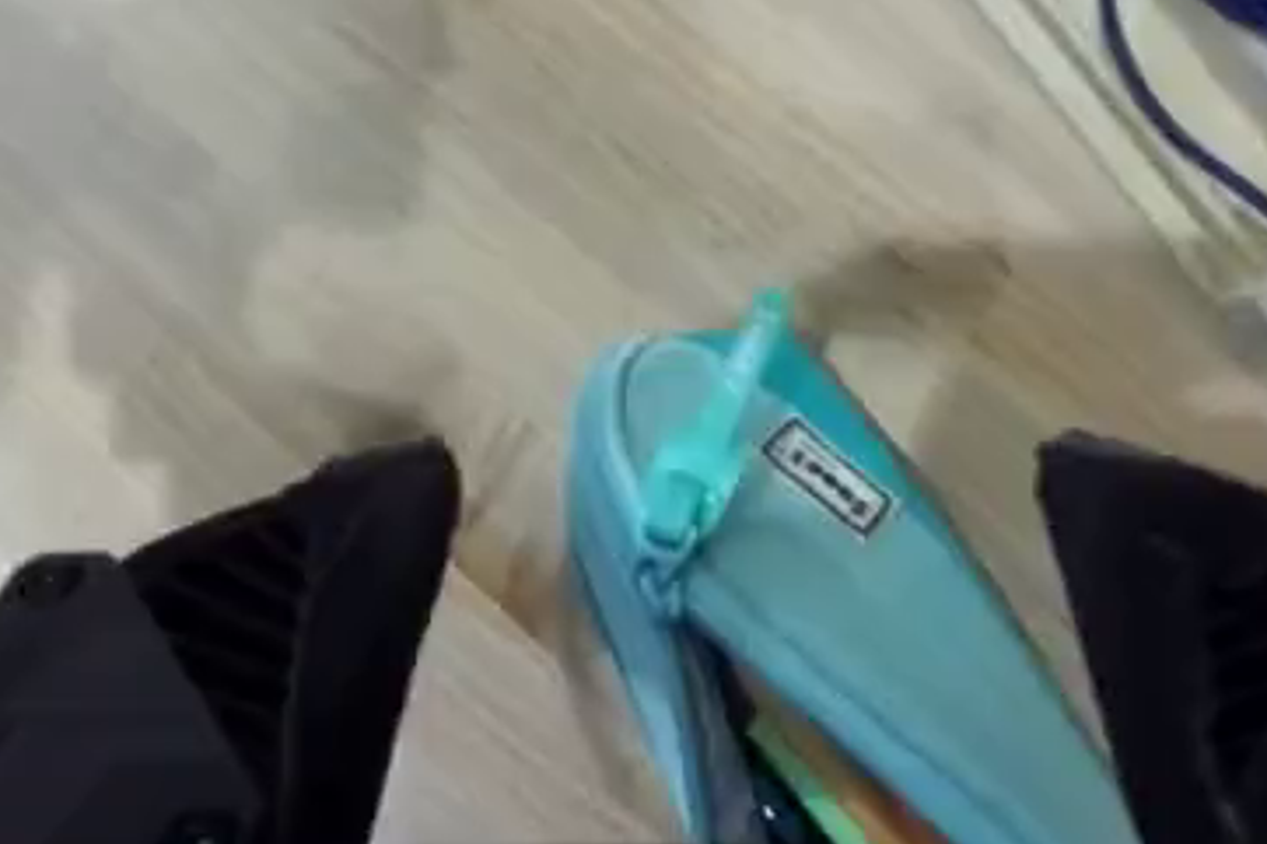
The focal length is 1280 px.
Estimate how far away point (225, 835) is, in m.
0.107
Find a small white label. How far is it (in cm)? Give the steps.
Position in the image: (813, 467)
Opposite edges: (774, 432), (881, 522)
Apparent span = √((881 − 774)² + (522 − 432)²) = 140 px
Real span ≈ 3.3 cm
Distance from the camera = focal length × real span ÷ apparent span = 1280 × 3.3 ÷ 140 = 30.2 cm
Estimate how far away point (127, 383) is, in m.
0.373
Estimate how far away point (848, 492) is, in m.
0.304
